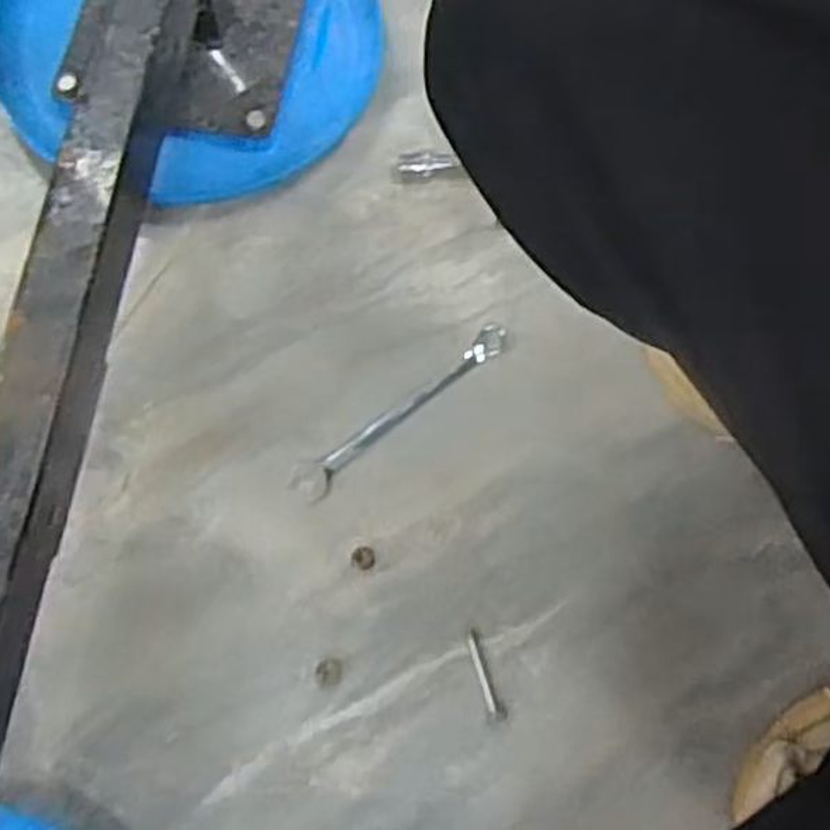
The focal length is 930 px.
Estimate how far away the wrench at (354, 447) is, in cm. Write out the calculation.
Edges: (301, 491), (503, 327)
Actual size across the line of sight ~ 18.1 cm
Size in pixels = sqrt((503 - 301)**2 + (491 - 327)**2) = 260 px
Depth = focal length * actual size / size in pixels = 930 * 18.1 / 260 = 64.7 cm
